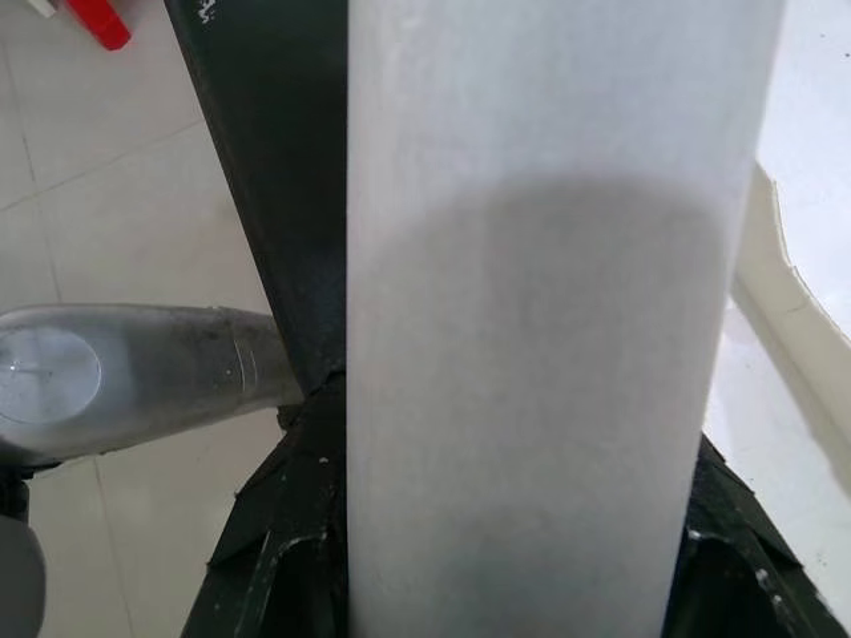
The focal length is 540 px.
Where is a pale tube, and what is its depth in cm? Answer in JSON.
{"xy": [587, 309], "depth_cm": 5.1}
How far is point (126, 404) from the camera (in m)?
0.328
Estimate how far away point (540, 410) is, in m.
0.052
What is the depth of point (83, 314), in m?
0.334
